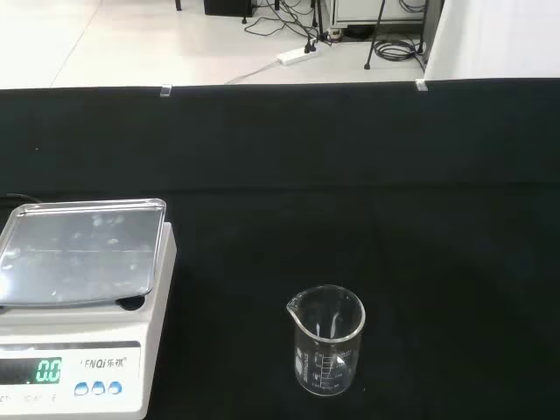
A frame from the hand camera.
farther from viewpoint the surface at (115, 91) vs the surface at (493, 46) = the surface at (493, 46)
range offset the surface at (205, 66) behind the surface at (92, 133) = 1.72 m
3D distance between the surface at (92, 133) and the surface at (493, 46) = 1.17 m
